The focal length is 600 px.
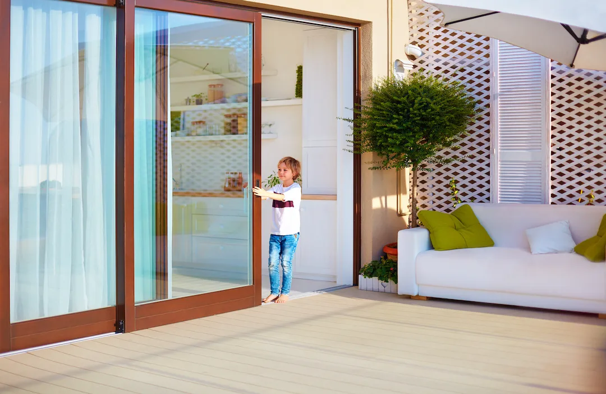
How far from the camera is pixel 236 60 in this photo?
14.6ft

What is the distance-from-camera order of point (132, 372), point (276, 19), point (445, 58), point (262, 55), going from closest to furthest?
1. point (132, 372)
2. point (276, 19)
3. point (445, 58)
4. point (262, 55)

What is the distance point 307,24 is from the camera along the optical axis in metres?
5.18

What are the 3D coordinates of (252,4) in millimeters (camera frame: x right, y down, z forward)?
(-382, -1448, 4492)

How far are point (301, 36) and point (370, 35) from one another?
143 centimetres

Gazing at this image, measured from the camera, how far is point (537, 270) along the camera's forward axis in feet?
14.5

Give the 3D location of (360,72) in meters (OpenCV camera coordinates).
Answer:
(0.53, -1.14, 5.50)

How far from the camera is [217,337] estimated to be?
3.73 m

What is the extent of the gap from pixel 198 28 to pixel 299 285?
2529 millimetres

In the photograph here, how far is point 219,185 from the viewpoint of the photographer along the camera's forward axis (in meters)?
4.38

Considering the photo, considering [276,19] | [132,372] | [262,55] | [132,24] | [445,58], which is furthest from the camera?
[262,55]

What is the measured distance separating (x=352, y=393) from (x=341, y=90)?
11.2 feet

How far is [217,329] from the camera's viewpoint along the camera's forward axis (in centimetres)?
394

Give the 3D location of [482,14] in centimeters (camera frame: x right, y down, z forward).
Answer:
(122, -124, 404)

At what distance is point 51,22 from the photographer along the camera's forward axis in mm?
3562

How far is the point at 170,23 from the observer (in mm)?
4094

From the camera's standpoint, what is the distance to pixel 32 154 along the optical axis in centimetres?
351

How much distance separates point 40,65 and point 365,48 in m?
2.95

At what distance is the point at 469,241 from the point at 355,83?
175 cm

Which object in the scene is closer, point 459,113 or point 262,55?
point 459,113

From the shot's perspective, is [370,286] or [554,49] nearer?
[554,49]

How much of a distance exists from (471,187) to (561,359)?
104 inches

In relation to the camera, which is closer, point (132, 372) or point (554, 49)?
point (132, 372)
